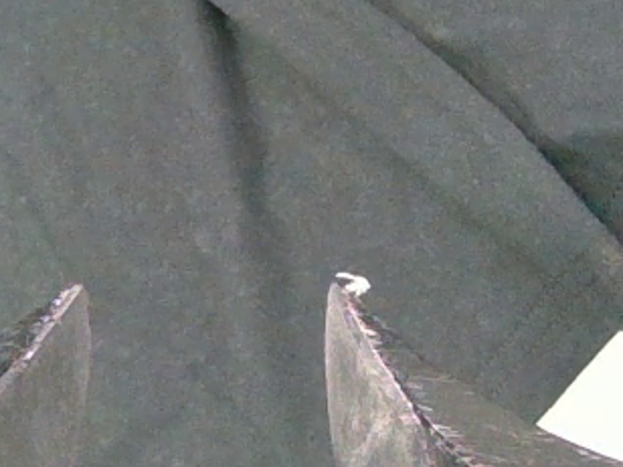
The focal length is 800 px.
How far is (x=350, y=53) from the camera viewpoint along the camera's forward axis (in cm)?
23.6

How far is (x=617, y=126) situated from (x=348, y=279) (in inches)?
3.49

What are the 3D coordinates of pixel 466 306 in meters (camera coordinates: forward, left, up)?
(0.245, -0.046, -0.022)

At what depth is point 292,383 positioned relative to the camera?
25.8 centimetres

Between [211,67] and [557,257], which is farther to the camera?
[211,67]

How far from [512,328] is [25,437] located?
0.170 m

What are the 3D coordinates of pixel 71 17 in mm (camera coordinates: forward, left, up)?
(275, 86, 77)

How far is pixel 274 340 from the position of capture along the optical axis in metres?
0.259

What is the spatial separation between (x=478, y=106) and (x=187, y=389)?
132 millimetres

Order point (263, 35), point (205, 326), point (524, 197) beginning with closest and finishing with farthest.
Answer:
point (524, 197)
point (263, 35)
point (205, 326)

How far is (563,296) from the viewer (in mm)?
239

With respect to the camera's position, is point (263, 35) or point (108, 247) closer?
point (263, 35)

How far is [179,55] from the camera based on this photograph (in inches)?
10.43

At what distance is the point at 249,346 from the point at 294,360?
1.5 cm

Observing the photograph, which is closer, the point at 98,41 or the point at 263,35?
the point at 263,35

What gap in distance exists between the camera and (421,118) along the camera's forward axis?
231 mm

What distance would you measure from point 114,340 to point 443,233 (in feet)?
0.389

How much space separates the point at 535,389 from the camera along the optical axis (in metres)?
0.241

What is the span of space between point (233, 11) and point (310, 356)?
0.368ft

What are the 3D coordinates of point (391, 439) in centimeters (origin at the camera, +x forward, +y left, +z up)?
(8.8, -0.8, -2.2)

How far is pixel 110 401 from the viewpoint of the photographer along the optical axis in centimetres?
27.6

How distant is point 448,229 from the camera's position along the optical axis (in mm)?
246

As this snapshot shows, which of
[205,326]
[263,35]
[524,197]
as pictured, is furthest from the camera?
[205,326]
